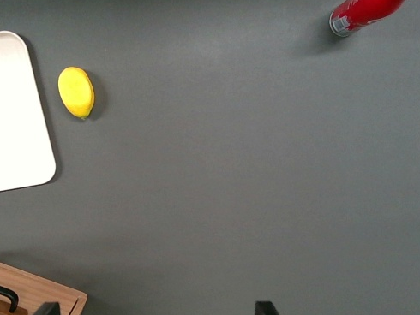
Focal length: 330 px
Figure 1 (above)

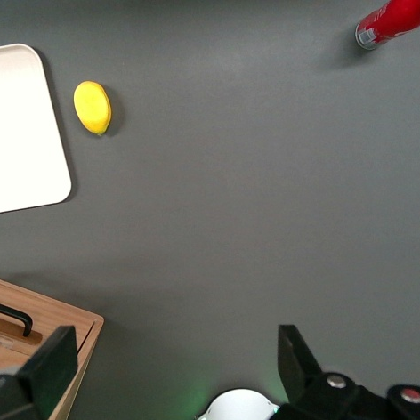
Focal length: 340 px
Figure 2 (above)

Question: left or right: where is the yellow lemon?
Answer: Left.

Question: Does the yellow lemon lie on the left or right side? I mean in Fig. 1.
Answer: Left.

